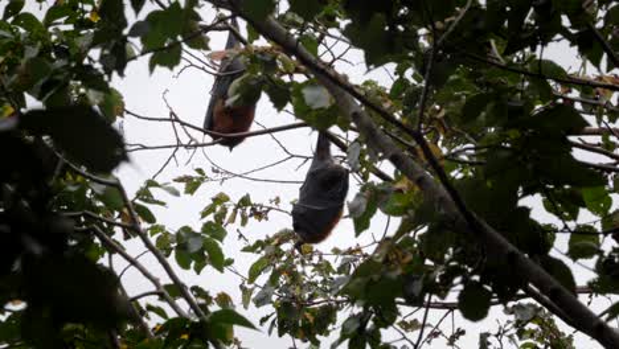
From where this photo was taken, how far away is the dark brown bat at (320, 196)? In mm, please. A rough figure will do. 2054 mm, roughly.
Range to the orange-furred bat at (220, 97)? In mm, please. A rough figure will do. Depth: 2121 mm.
Does the spot at pixel (89, 296) or the spot at pixel (259, 73) sit farther from the camera? The spot at pixel (259, 73) is further away.
How far from the orange-furred bat at (220, 97) is the spot at pixel (259, 73)? In mm, please. A rough figure will do. I'd say 845 mm.
How much distance separates the camera from the spot at pixel (46, 127)? In mm, please. A rough figure will do. I'd say 749 mm.
Please report the distance between the lens and the spot at pixel (607, 271). In mm, please. A rough figure will do. It's 1106 mm away.
For the log: distance between the dark brown bat at (320, 196) and the spot at pixel (89, 296)? In mm, please. A rough figure will do. Straight line: 1348 mm.
